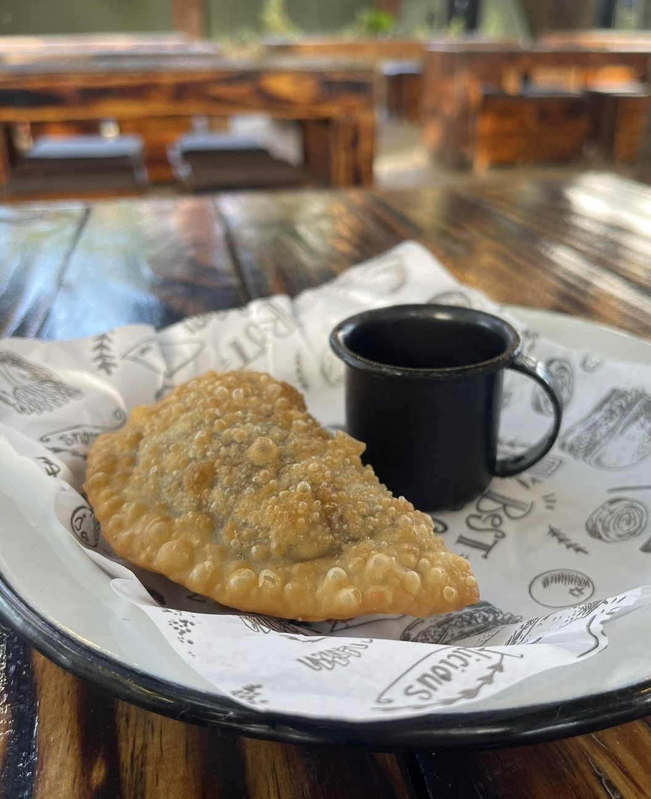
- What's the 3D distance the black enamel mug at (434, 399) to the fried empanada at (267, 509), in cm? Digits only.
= 7.2
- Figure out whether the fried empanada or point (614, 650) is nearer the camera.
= point (614, 650)
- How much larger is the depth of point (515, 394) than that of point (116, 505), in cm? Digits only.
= 10.2
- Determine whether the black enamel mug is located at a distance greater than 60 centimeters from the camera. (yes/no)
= no
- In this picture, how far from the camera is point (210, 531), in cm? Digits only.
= 31.2
